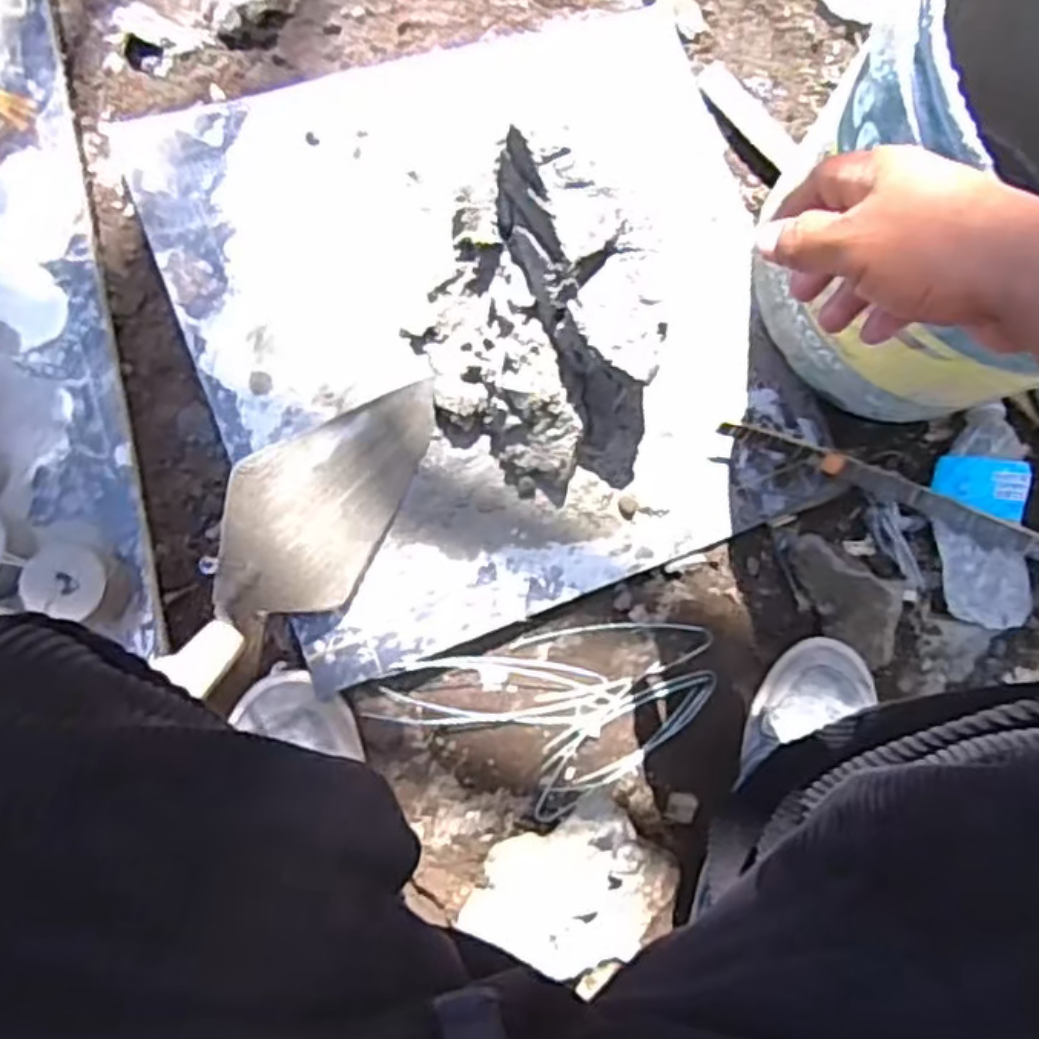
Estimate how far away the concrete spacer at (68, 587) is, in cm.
59.1
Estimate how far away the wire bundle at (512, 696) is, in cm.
68.0
